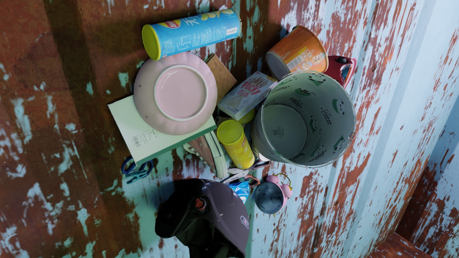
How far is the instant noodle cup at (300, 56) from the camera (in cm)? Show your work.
Edges: (265, 56), (328, 57)
True size: about 17.1 cm
Size in pixels = sqrt((328 - 265)^2 + (57 - 56)^2) = 63 px
Focal length: about 330 px
Distance = focal length * true size / size in pixels = 330 * 17.1 / 63 = 89.6 cm
